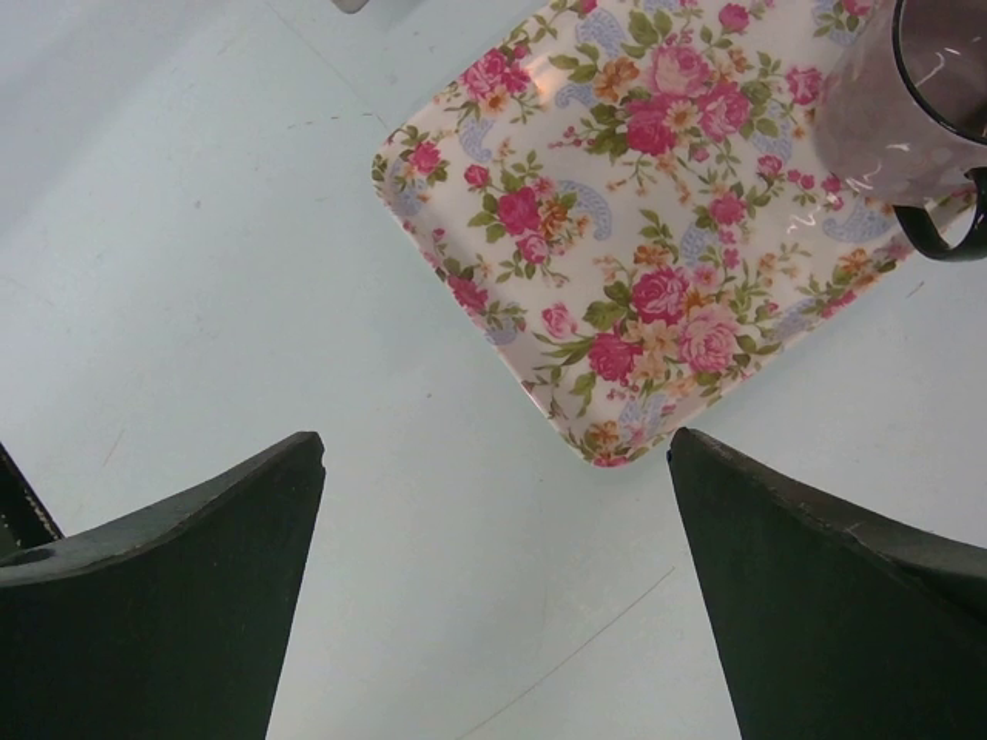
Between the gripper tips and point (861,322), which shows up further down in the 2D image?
the gripper tips
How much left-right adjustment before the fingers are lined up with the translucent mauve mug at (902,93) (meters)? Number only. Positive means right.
0.148
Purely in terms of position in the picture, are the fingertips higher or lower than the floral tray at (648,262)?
lower
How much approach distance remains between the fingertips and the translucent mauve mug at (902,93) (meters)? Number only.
0.136
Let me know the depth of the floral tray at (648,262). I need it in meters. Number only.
0.314
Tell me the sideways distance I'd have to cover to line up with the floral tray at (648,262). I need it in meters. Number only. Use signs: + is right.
0.078
